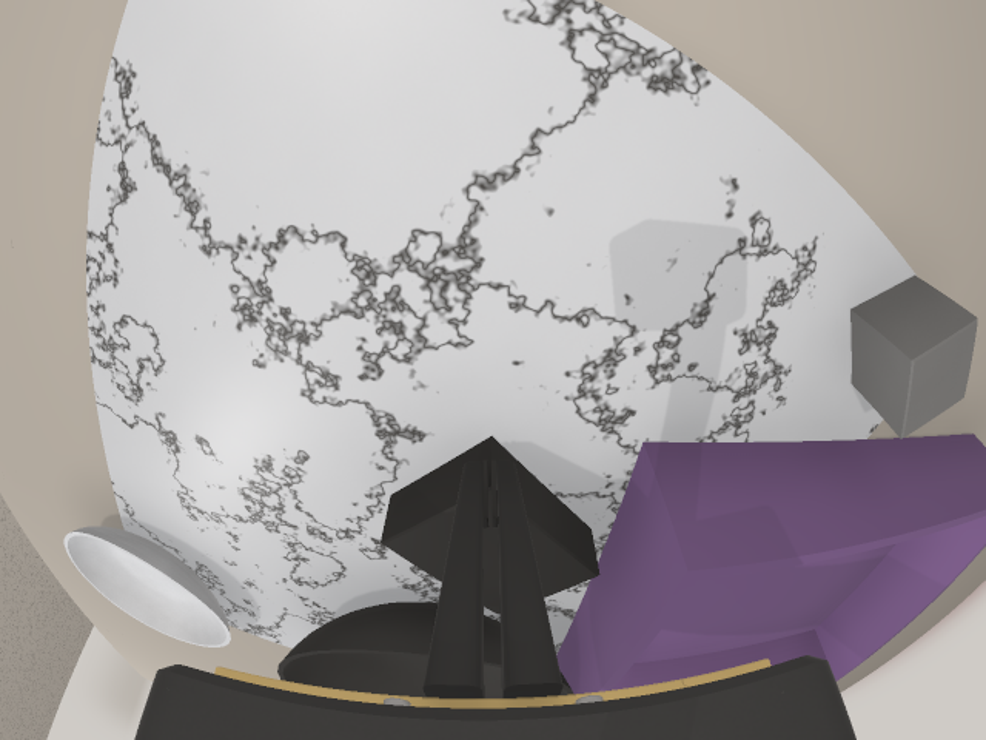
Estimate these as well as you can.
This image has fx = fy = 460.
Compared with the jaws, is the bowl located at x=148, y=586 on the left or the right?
left

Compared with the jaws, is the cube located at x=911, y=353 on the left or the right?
right

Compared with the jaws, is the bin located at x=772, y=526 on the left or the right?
right

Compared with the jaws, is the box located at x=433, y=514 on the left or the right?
left

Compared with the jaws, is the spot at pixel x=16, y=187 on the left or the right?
left

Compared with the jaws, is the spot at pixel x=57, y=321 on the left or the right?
left

